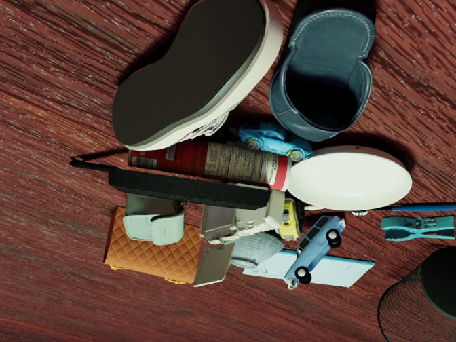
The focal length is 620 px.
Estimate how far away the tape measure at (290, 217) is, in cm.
100.6
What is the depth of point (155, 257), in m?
1.16
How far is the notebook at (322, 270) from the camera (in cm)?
135.3
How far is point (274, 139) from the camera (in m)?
0.81
